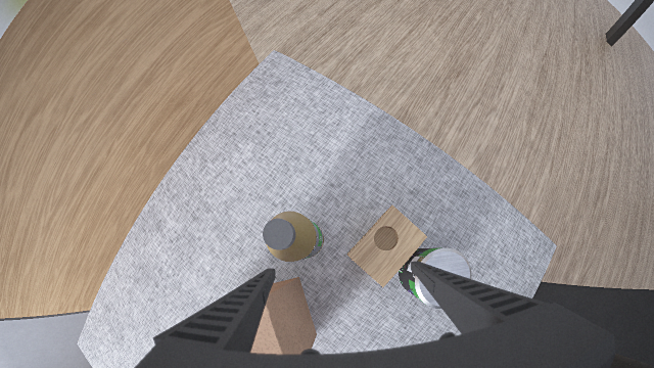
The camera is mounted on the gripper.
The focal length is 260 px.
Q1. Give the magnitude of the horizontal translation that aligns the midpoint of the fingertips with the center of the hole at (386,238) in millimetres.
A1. approximately 56 mm

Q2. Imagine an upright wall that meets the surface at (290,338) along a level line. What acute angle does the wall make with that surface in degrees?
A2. approximately 0°

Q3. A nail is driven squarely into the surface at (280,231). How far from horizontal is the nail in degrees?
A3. approximately 90°

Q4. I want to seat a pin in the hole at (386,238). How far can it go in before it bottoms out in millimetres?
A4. approximately 17 mm

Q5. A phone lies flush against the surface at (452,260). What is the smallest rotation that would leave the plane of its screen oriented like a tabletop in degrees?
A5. approximately 0°

